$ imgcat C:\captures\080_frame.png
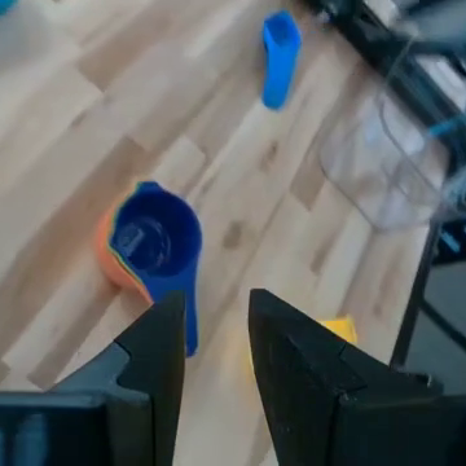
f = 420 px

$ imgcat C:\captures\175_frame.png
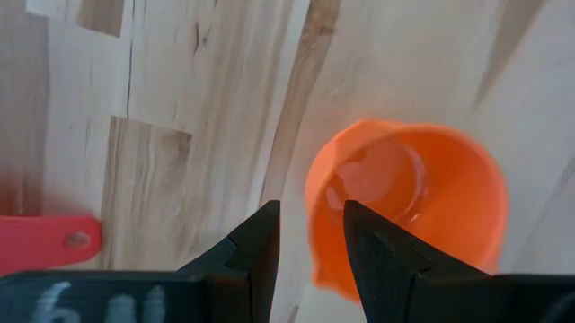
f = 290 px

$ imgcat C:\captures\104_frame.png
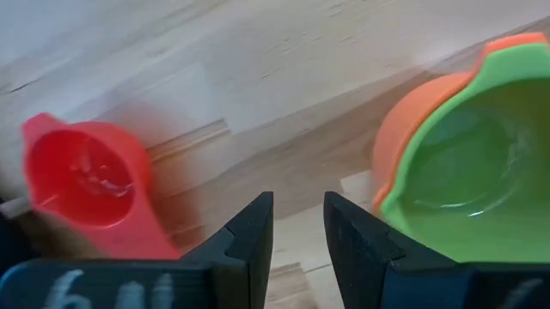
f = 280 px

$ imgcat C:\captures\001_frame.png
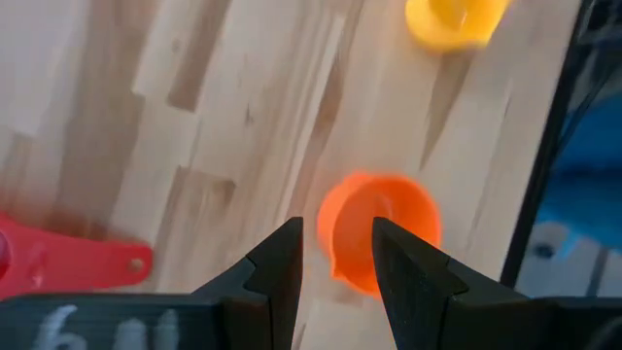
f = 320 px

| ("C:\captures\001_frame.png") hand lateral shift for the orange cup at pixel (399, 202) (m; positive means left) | -0.059 |
